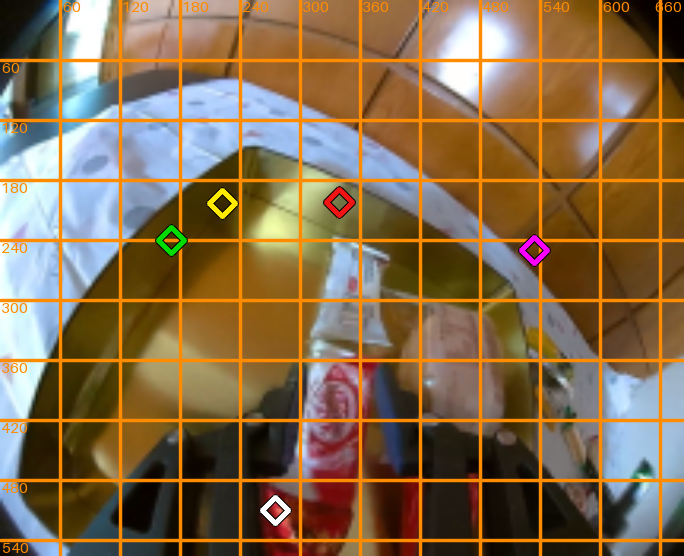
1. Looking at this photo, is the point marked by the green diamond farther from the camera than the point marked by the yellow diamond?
no
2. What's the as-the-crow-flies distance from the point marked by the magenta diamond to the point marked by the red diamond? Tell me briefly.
0.449 metres or so.
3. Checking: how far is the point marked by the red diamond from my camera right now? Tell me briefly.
0.204 metres, roughly.
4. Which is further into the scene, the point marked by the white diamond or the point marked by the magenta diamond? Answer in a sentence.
I think the point marked by the magenta diamond.
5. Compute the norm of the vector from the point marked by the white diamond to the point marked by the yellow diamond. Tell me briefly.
roughly 0.209 metres
